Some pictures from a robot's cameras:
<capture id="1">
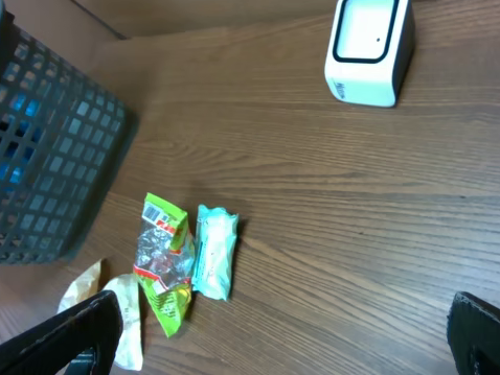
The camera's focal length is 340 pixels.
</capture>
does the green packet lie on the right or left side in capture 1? Left
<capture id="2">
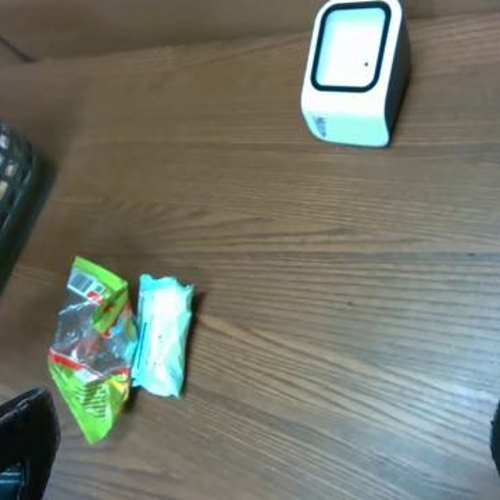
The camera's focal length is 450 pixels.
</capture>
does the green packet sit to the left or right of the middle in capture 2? Left
